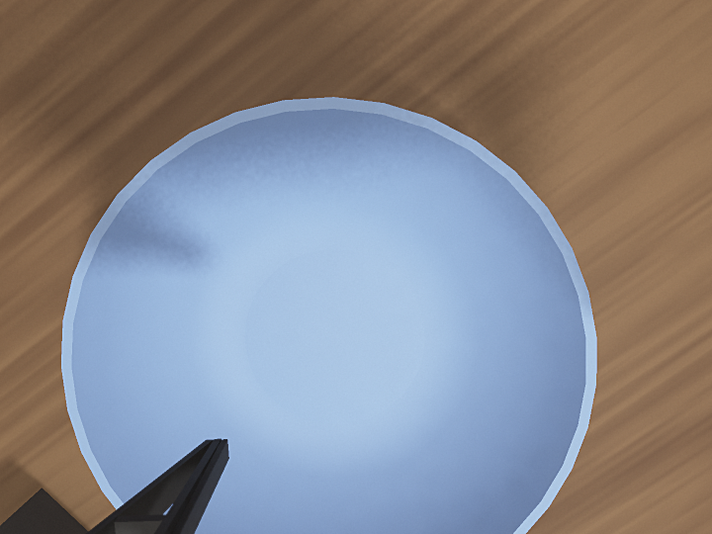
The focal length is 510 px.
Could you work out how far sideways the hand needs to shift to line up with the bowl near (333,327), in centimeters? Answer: Estimate: 3.3 cm to the left.
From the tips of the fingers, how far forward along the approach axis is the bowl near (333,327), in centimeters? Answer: Looks like 7.8 cm.
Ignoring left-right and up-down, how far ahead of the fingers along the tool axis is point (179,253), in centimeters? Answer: It's 6.5 cm.
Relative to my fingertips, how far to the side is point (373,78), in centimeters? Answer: 1.9 cm to the left, more or less.
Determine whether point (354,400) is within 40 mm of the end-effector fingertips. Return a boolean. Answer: False
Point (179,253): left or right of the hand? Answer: Looks like left.
